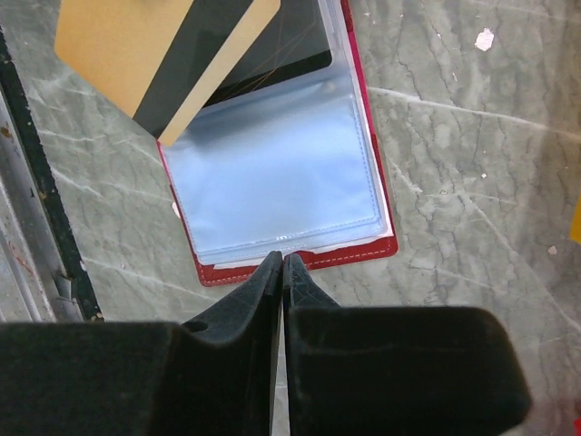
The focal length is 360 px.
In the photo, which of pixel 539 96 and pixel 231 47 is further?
pixel 539 96

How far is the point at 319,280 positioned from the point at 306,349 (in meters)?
0.157

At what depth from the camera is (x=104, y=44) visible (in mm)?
120

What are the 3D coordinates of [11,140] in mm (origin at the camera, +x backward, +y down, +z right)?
(-210, -45, -170)

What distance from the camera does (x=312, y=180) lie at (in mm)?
161

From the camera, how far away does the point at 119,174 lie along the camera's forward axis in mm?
190

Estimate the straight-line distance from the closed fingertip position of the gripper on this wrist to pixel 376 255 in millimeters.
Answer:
45

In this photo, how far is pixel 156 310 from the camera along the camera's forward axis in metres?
0.213

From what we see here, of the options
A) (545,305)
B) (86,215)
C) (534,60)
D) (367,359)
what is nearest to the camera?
(367,359)

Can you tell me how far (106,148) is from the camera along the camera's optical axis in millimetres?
186

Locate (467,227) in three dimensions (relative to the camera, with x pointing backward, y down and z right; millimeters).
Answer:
(-166, 6, 79)

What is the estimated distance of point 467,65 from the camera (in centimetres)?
14.6

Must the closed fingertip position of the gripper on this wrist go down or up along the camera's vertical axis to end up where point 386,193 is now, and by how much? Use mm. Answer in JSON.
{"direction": "up", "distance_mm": 27}

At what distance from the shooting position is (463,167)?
0.158 meters

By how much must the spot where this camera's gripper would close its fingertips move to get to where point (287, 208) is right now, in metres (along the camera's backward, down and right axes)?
(-0.017, -0.020, -0.002)

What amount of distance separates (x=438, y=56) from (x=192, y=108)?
0.101m

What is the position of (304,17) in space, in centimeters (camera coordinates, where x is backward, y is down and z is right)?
(-14.1, -7.9, 0.3)

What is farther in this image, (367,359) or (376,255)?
(376,255)

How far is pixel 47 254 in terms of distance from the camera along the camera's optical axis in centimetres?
22.8

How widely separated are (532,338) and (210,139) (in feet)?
0.607

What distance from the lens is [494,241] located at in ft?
0.542

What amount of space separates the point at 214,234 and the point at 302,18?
0.342ft

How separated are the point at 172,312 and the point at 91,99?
12.5cm

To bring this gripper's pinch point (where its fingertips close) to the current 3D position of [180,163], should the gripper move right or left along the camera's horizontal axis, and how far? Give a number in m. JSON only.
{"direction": "left", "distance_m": 0.053}

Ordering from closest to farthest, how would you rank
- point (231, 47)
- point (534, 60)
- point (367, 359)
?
point (367, 359) < point (231, 47) < point (534, 60)

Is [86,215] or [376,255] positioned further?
[86,215]

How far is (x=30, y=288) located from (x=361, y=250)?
0.212 meters
